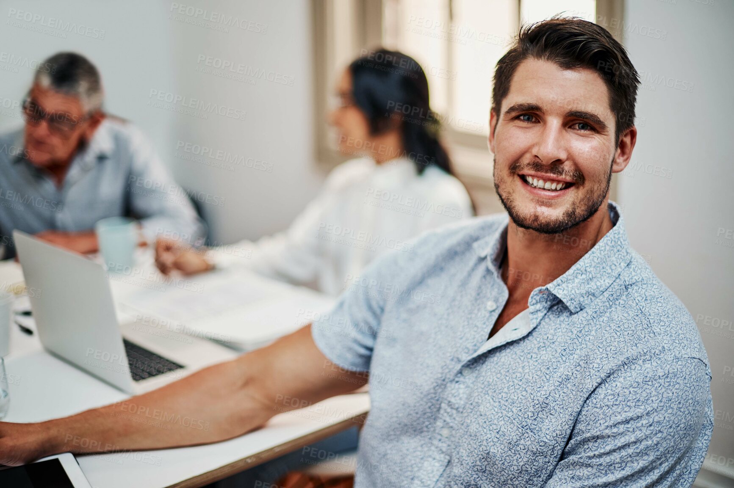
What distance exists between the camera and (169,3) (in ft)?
11.1

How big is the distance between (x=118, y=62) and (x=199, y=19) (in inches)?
18.7

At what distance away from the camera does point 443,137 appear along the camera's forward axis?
2.14m

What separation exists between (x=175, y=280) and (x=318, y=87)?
1445 millimetres

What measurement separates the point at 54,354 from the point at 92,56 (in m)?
2.26

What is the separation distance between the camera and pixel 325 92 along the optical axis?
294 centimetres

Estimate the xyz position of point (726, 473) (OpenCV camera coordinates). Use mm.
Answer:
(776, 496, 1391)

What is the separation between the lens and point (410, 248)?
4.14 feet

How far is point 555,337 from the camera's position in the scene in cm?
96

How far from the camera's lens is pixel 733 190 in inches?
52.4

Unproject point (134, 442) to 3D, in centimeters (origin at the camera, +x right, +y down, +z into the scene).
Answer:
(-39, 34, 109)

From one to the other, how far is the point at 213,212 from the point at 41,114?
145 centimetres

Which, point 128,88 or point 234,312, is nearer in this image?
point 234,312

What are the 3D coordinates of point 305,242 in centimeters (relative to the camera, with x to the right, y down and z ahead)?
(-21, -1, 214)

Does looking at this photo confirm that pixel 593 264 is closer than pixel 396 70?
Yes

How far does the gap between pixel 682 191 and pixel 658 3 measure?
431 millimetres

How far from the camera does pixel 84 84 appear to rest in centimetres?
217

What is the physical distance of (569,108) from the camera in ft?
3.20

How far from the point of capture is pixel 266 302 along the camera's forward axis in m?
1.65

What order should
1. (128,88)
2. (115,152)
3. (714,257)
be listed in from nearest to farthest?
(714,257), (115,152), (128,88)

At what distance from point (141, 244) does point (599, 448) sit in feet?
5.15

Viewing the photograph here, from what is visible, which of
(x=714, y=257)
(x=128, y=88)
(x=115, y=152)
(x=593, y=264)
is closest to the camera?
(x=593, y=264)

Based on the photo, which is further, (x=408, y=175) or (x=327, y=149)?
(x=327, y=149)
